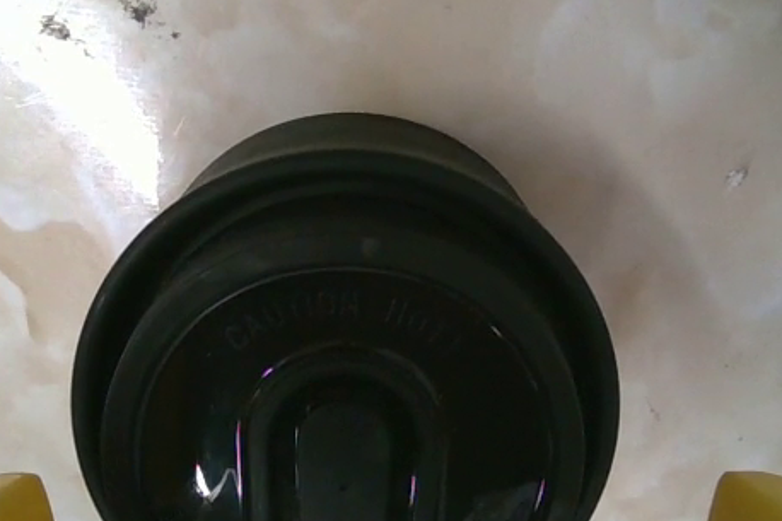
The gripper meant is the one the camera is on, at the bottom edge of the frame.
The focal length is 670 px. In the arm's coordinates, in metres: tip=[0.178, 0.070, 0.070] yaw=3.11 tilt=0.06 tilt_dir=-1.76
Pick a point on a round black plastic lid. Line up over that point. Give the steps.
Round black plastic lid: at (349, 403)
Spot straight below the gripper: (381, 487)
Gap right in the picture ≈ -0.005 m
Gap up in the picture ≈ 0.013 m
Picture right, in the arm's axes = (cos(yaw), sin(yaw)) = (cos(3.11), sin(3.11)) = (-1.000, 0.032)
Picture up, in the arm's axes = (-sin(yaw), cos(yaw)) = (-0.032, -1.000)
Move = gap right × picture right + gap up × picture up = -0.005 × (-1.000, 0.032) + 0.013 × (-0.032, -1.000) = (0.005, -0.013) m
Goal = tip + move = (0.178, 0.070) + (0.005, -0.013) = (0.183, 0.057) m
Distance to move = √(0.005² + (-0.013)²) = 0.014 m
Lined up already (within 0.02 m)? 0.014 < 0.02, so yes
